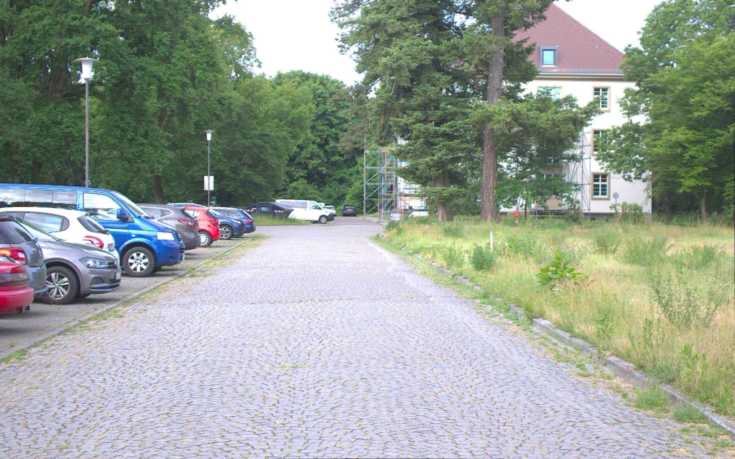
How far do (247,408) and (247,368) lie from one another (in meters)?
2.33

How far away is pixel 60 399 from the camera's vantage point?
33.8 feet

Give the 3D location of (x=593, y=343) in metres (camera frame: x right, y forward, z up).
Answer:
(2.53, 14.53, -1.31)

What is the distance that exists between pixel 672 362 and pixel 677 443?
10.5 ft

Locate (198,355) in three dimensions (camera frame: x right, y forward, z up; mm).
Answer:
(-1669, 13134, -1296)

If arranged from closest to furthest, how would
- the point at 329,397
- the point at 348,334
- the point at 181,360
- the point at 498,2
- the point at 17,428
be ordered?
the point at 17,428
the point at 329,397
the point at 181,360
the point at 348,334
the point at 498,2

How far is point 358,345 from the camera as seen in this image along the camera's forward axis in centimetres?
1394

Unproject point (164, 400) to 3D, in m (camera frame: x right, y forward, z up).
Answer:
(-1.54, 10.07, -1.34)

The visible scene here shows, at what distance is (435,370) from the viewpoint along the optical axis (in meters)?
12.0

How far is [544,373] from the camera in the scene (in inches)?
482

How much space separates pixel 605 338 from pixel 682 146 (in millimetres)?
62201

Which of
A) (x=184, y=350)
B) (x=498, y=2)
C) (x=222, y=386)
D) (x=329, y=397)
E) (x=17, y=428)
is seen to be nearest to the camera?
(x=17, y=428)

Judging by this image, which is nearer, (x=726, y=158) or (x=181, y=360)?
(x=181, y=360)

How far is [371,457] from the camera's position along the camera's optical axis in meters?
7.82

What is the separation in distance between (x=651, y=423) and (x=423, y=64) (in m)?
59.1

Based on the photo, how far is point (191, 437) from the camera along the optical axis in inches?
335

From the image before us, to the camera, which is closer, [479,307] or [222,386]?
[222,386]

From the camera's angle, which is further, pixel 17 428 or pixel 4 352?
pixel 4 352

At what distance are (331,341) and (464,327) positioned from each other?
8.99ft

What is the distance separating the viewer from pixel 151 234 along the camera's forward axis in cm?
2857

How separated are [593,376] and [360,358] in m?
2.25

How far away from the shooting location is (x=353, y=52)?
75049mm

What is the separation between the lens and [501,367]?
1249cm
